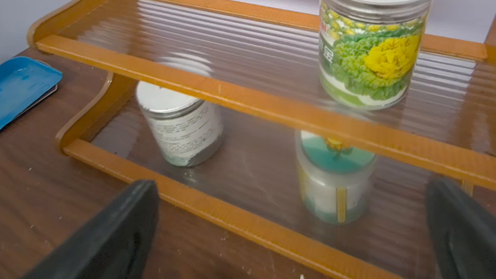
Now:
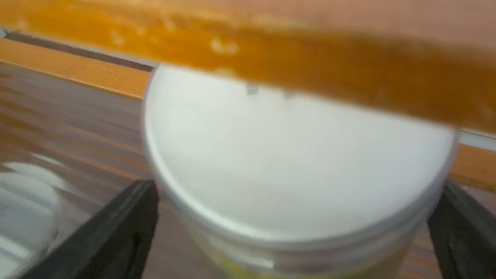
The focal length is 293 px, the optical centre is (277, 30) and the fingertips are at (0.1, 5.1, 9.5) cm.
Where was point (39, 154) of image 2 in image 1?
[190, 49]
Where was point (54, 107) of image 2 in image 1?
[196, 28]
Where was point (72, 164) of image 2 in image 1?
[213, 54]
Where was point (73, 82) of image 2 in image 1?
[209, 10]
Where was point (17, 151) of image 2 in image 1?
[174, 47]
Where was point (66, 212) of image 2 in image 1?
[216, 72]
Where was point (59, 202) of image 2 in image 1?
[211, 69]
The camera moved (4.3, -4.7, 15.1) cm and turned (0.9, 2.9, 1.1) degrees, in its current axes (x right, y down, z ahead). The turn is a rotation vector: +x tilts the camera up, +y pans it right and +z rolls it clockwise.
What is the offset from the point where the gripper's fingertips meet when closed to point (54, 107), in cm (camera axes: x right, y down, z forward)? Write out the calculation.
Match in image 1: (196, 28)
Lens distortion: small
Corrected for the turn = (196, 28) rotated by (-0.9, -2.9, -1.1) degrees = (180, 34)
Shift in x = 180 - 54 = 126 px
Pixels from centre = 180 - 277 = -97 px
Depth = (focal length * move right - pixels from centre * move ahead) / shift = (293 * 4.3 - (-97) * 15.1) / 126 = (1259.9 - (-1464.7)) / 126 = 2724.6 / 126 = 21.6 cm
Right of the camera: about -16.6 cm
Down from the camera: about 5.3 cm
Offset = (right, down, depth) - fingertips = (-16.6, 5.3, 21.6) - (0.1, 5.1, 9.5) = (-16.7, 0.2, 12.1) cm
Between the fingers? no
